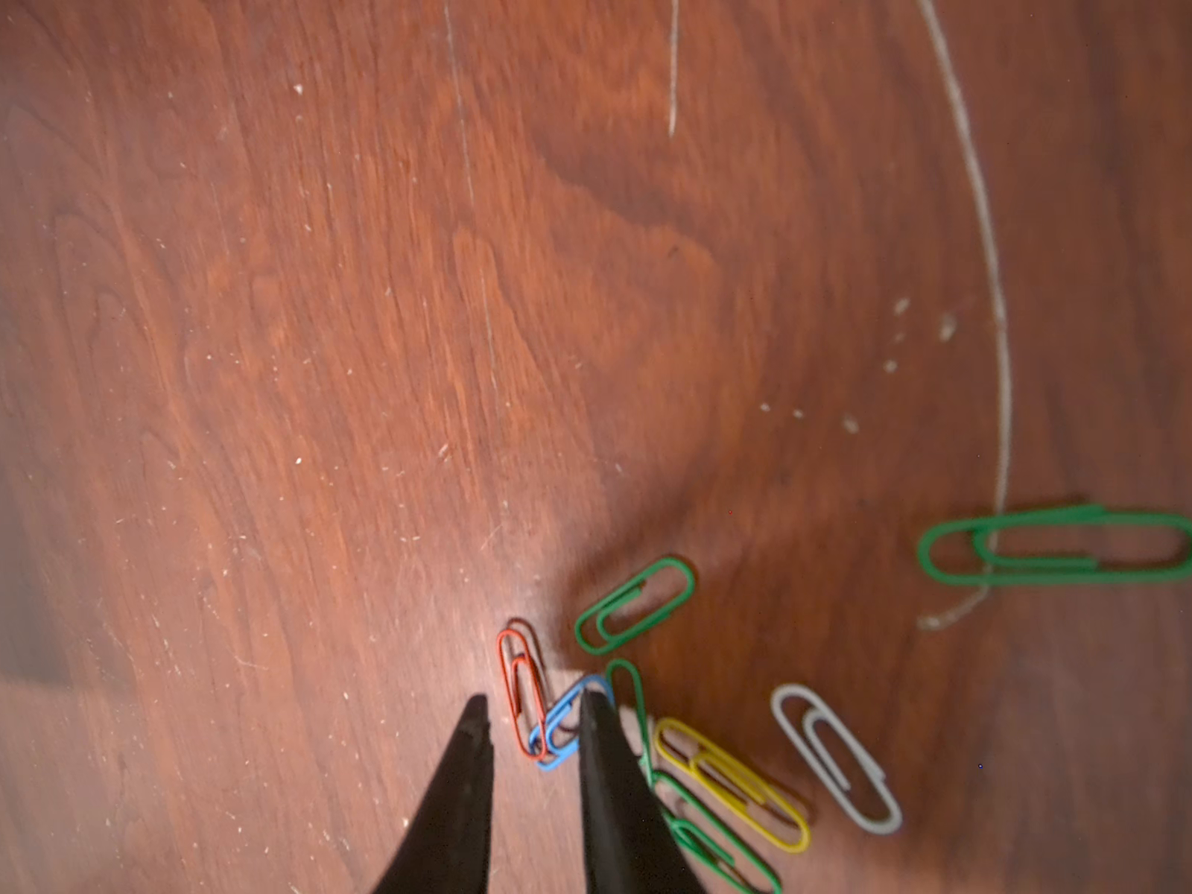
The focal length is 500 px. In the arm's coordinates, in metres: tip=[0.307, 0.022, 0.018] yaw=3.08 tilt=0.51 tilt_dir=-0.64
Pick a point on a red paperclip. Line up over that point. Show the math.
Red paperclip: pixel (523, 688)
Where the gripper would land: (565, 690)
Offset right in the picture ≈ -0.011 m
Offset up in the picture ≈ -0.003 m
Picture right, in the arm's axes = (cos(yaw), sin(yaw)) = (cos(3.08), sin(3.08)) = (-0.998, 0.062)
Picture up, in the arm's axes = (-sin(yaw), cos(yaw)) = (-0.062, -0.998)
Move = offset right × picture right + offset up × picture up = -0.011 × (-0.998, 0.062) + (-0.003) × (-0.062, -0.998) = (0.011, 0.002) m
Target = tip + move = (0.307, 0.022) + (0.011, 0.002) = (0.318, 0.024) m
Length of the move = √(0.011² + 0.002²) = 0.011 m
Lined up already (within 0.02 m)? 0.011 < 0.02, so yes
